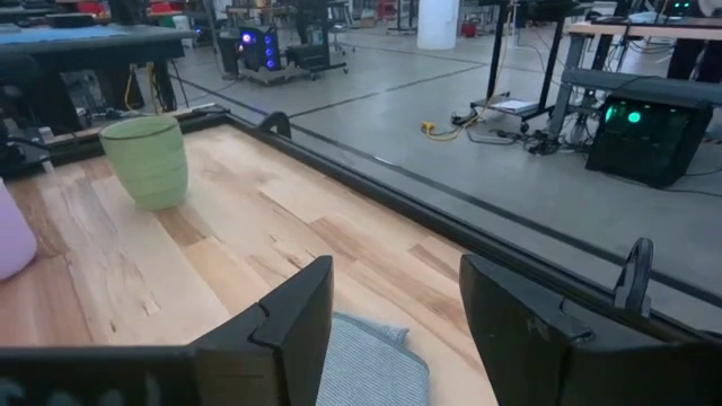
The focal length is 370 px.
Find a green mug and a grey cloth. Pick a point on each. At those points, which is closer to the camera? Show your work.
Green mug: at (141, 141), depth ≈ 41.9 cm
Grey cloth: at (375, 371), depth ≈ 25.6 cm
Compare the depths: 25.6 < 41.9
Answer: grey cloth
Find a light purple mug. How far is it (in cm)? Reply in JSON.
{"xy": [18, 243], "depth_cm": 36.6}
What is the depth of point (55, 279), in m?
0.366
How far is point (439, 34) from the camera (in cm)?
542.5
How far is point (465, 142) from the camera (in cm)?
284.5
